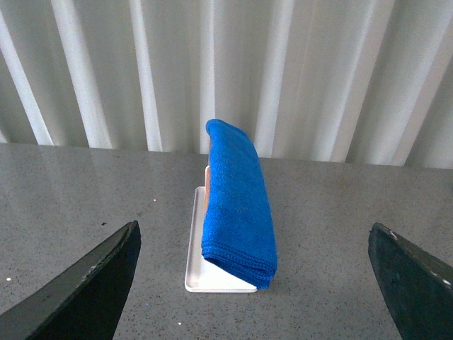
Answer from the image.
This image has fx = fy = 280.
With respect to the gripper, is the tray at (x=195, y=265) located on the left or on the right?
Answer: left
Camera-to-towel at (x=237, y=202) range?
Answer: roughly 357 mm
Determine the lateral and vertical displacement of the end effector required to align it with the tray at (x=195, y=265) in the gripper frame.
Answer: 57 mm left and 270 mm down
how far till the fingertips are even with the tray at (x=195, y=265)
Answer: roughly 229 mm
